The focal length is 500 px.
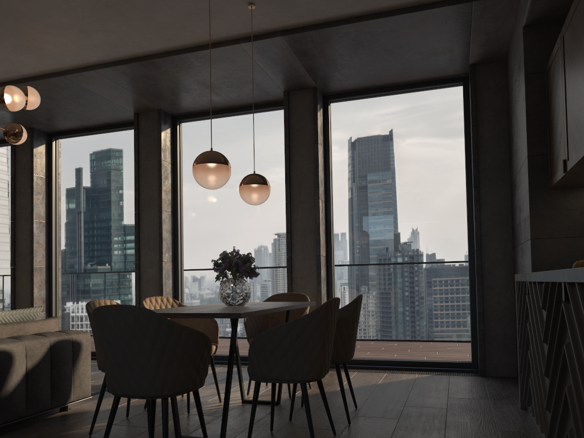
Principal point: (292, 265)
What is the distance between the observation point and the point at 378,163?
17.8ft

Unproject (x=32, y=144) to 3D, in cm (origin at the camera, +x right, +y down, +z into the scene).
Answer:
(-337, -157, 654)

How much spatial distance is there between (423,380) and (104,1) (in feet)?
13.5

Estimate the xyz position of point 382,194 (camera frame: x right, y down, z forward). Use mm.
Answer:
(977, -763, 5411)

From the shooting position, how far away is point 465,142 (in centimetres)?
513

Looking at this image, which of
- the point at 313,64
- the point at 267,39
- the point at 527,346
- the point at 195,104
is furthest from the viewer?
the point at 195,104

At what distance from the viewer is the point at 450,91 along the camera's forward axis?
17.1ft

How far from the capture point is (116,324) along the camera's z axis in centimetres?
237

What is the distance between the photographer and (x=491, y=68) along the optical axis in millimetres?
4854

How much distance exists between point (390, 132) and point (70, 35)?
319 cm

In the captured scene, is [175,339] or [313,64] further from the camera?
[313,64]

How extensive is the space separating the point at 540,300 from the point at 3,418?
3.20 m

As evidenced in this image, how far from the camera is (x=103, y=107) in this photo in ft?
19.2

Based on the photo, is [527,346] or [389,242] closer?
[527,346]

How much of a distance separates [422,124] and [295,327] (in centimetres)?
349

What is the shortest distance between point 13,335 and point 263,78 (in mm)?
3327

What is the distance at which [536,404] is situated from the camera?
291cm

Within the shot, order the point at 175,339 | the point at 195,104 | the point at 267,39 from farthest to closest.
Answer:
the point at 195,104, the point at 267,39, the point at 175,339

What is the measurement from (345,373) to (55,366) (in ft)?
6.72

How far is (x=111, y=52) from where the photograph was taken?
4.59 meters

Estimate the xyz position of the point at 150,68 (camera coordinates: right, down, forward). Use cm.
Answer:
(-135, -189, 483)

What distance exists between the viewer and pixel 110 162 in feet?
21.4

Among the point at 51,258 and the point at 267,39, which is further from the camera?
the point at 51,258
